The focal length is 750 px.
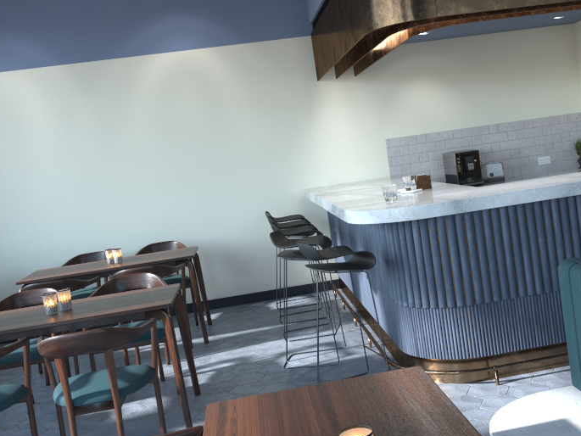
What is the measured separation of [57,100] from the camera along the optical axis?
7.68 metres

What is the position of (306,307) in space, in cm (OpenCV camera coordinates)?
(16, 86, 731)

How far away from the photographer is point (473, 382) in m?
4.47

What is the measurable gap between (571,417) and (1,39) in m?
6.75

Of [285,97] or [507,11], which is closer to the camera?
[507,11]

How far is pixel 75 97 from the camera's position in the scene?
25.2 ft

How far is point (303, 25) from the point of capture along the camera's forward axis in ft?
25.5

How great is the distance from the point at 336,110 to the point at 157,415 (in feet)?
13.3

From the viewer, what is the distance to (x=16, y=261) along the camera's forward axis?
306 inches

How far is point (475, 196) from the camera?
4.36 meters

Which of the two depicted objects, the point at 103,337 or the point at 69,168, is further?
the point at 69,168

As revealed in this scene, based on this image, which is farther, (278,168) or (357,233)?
(278,168)

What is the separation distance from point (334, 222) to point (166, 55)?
7.96 ft

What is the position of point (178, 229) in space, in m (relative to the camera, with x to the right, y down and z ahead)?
(-1.15, 0.11, 7.86)

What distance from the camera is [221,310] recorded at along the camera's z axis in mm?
7828

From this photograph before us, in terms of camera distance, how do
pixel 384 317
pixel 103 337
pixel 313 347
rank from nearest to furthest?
pixel 103 337
pixel 384 317
pixel 313 347

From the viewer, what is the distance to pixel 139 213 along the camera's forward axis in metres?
7.82

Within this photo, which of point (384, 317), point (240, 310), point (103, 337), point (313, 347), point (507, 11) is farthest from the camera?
point (240, 310)

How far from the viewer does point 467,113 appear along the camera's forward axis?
26.1 ft

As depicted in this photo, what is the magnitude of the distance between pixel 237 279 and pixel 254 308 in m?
0.44

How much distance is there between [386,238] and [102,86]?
164 inches

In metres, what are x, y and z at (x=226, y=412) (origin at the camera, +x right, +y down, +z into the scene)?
(-0.19, 0.59, 2.34)

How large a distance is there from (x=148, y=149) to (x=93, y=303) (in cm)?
327
